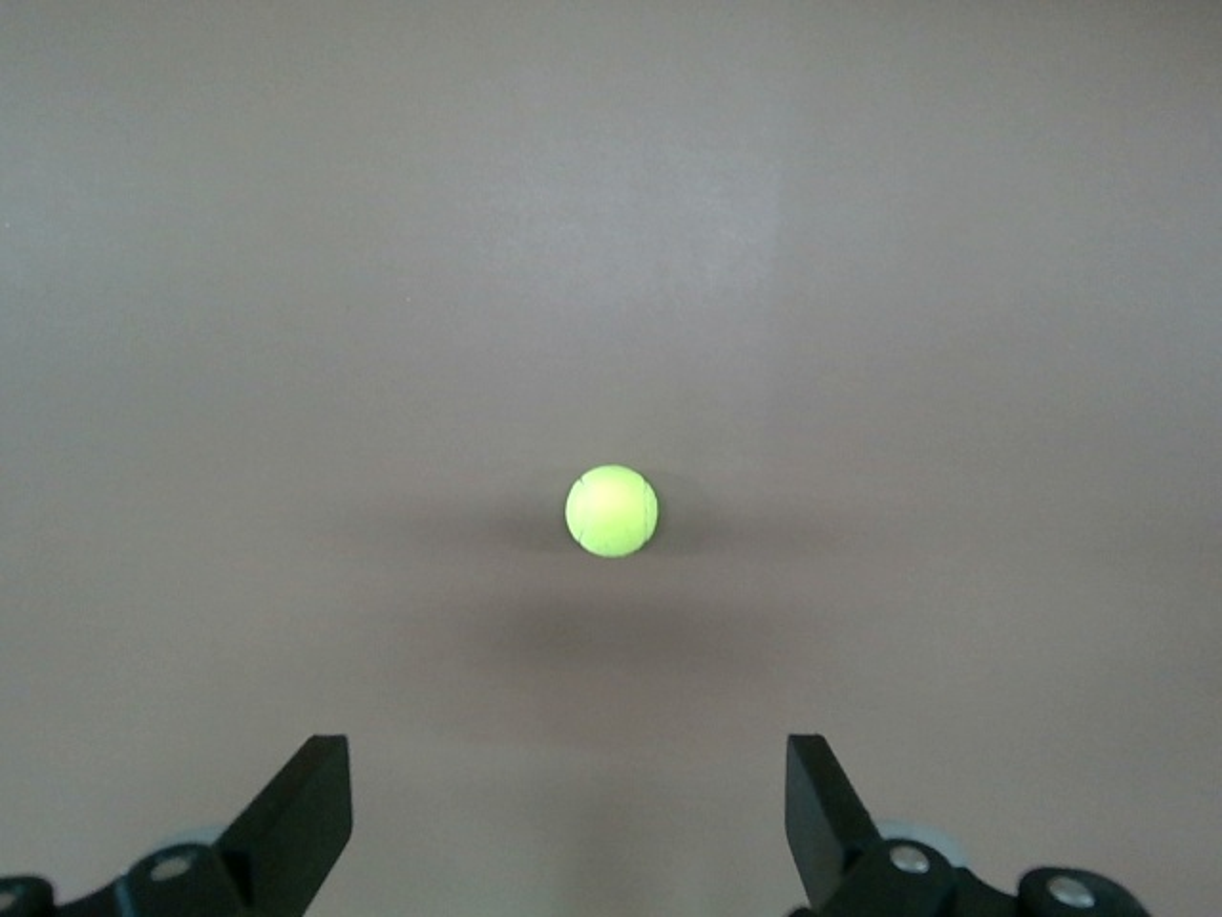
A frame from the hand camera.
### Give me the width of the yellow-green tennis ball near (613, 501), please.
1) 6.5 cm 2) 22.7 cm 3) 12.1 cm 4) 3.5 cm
1) 6.5 cm

